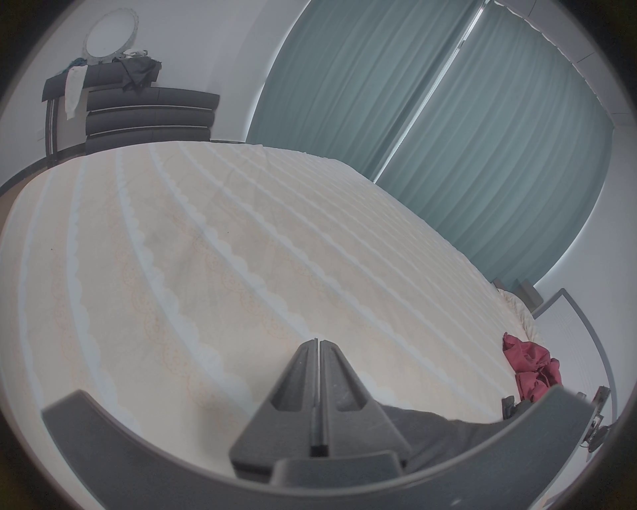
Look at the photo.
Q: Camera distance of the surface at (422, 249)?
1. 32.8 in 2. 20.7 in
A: 2. 20.7 in
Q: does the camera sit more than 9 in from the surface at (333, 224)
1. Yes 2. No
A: 1. Yes
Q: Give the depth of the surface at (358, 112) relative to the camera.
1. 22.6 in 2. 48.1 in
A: 2. 48.1 in
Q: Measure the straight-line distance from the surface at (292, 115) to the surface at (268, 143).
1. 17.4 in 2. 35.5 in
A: 1. 17.4 in
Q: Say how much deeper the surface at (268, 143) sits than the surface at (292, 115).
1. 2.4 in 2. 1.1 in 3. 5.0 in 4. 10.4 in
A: 4. 10.4 in
